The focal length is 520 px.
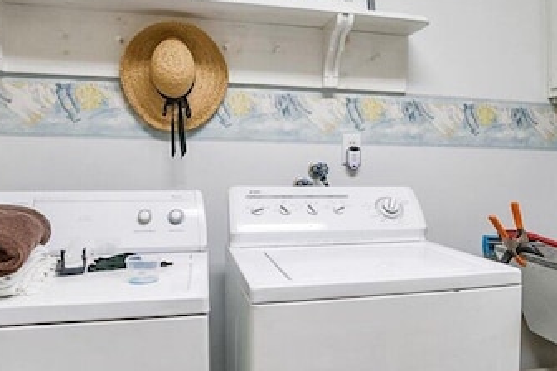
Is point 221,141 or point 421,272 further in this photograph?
point 221,141

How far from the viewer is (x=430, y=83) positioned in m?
2.21

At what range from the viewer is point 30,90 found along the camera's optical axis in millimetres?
1962

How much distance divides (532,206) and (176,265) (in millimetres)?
1705

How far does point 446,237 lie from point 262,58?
3.66ft

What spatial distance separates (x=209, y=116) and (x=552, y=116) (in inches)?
63.5

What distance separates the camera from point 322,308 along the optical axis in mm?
1225

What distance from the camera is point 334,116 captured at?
214 centimetres

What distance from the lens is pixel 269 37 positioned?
6.77 feet

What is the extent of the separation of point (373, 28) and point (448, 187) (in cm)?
78

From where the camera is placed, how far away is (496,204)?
2.30 metres

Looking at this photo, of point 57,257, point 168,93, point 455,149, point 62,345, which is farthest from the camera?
point 455,149

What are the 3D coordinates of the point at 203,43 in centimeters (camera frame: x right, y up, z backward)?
(-28, 54, -199)

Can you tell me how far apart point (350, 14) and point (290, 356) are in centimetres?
124

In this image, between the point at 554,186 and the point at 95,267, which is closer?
the point at 95,267

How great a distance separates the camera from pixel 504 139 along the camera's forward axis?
7.53 feet

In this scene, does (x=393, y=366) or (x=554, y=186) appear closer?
(x=393, y=366)

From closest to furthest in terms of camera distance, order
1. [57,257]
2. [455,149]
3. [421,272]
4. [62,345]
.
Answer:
1. [62,345]
2. [421,272]
3. [57,257]
4. [455,149]

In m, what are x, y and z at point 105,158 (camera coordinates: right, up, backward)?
(-0.63, 0.11, -2.01)

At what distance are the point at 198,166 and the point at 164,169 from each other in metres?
0.12

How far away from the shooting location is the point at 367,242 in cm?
179

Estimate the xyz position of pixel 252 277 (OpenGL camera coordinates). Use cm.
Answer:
(-6, -22, -130)

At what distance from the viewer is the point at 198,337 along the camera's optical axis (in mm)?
1163
